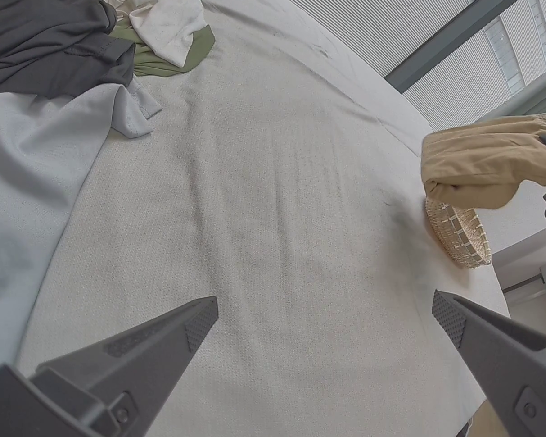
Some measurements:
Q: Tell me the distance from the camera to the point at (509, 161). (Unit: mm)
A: ~187 millimetres.
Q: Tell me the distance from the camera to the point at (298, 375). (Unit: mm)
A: ~198 millimetres.
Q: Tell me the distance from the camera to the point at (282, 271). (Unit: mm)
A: ~240 millimetres.
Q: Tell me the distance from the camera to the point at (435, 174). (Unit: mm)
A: ~262 millimetres.
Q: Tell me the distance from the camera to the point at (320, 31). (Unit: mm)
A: ~744 millimetres.
